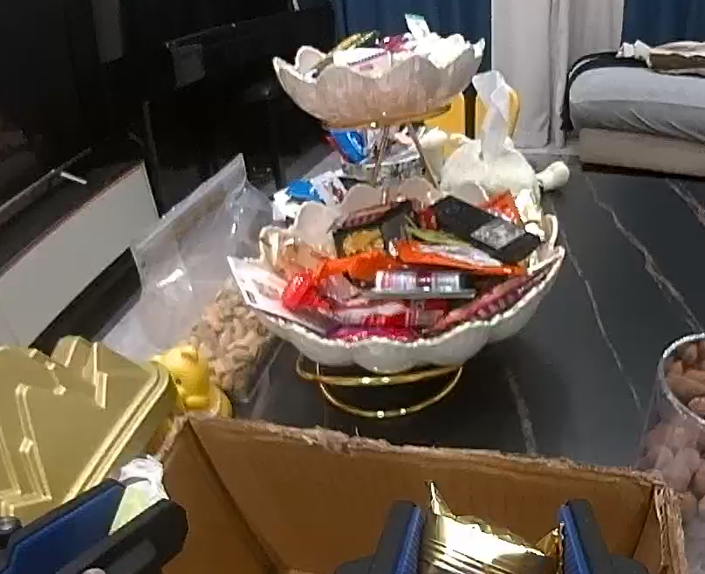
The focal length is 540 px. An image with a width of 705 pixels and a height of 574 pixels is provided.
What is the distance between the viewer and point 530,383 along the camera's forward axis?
1.505ft

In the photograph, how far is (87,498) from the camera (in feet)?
0.492

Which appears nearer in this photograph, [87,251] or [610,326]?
[610,326]

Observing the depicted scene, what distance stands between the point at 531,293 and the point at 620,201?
1.659 ft

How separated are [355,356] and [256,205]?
287 mm

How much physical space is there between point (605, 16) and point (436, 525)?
8.429 ft

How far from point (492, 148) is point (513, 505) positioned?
55.7cm

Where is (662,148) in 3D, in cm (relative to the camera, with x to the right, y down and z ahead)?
(96.8, -48.7, 150.2)

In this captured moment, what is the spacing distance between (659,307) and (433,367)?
0.968 feet

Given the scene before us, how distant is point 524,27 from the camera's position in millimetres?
2109

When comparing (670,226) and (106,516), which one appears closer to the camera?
(106,516)

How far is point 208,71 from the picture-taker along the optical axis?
1.647m

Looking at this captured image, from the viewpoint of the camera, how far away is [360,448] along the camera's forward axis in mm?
229

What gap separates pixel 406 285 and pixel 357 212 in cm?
16.8

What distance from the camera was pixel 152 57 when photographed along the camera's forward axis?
1471 millimetres

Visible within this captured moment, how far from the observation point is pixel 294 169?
216.1 centimetres

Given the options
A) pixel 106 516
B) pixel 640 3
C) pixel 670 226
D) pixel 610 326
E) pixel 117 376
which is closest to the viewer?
pixel 106 516

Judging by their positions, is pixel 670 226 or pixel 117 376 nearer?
pixel 117 376

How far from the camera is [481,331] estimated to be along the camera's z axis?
366mm

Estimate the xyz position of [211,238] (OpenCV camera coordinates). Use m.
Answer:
(-0.147, -0.053, 0.545)

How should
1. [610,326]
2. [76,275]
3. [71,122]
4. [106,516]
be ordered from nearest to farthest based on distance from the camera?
[106,516] < [610,326] < [76,275] < [71,122]

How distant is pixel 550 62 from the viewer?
84.43 inches

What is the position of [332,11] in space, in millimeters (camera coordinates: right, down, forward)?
(-169, -1348, 2415)
